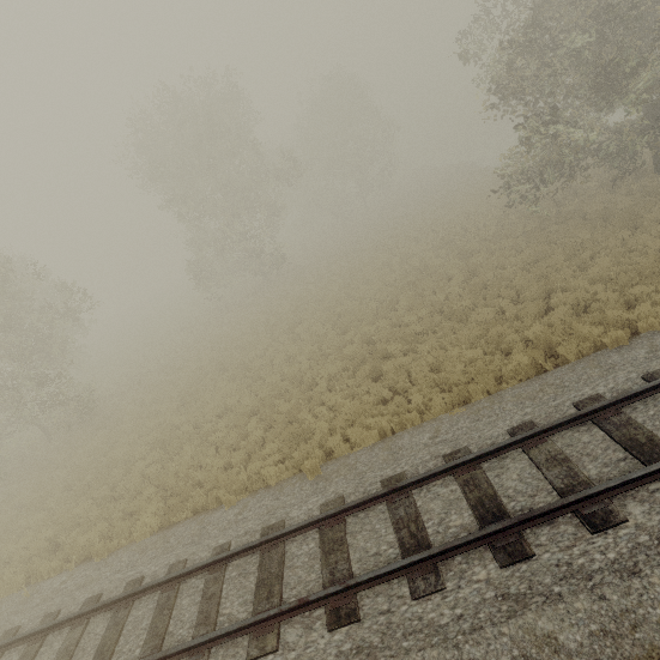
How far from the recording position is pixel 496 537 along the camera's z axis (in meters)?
5.78

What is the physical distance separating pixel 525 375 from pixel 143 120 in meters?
30.4

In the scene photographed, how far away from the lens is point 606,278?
12.0 meters

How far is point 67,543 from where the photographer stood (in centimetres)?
1122

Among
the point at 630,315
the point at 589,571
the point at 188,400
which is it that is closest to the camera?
the point at 589,571

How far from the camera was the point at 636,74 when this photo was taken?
42.4 feet

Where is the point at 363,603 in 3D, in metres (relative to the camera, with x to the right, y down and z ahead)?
(0.53, 4.30, 5.83)

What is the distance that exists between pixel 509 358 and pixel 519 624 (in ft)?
23.5

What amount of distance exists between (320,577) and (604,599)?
13.8ft

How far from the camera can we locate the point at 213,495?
10301mm

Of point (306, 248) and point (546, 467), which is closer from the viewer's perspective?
point (546, 467)

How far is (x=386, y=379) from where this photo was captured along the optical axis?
40.7 feet

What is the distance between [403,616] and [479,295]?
11.9m

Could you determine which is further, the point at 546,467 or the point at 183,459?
the point at 183,459

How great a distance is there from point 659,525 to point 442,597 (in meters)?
3.16

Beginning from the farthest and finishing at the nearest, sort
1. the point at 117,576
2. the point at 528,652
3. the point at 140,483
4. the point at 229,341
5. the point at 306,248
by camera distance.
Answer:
the point at 306,248 → the point at 229,341 → the point at 140,483 → the point at 117,576 → the point at 528,652

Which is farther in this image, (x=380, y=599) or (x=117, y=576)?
(x=117, y=576)

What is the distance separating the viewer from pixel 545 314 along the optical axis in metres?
12.1

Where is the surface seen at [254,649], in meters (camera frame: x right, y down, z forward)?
(-1.19, 5.05, 5.85)

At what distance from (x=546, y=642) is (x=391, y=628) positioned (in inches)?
80.0

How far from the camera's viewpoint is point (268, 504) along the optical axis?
8928mm
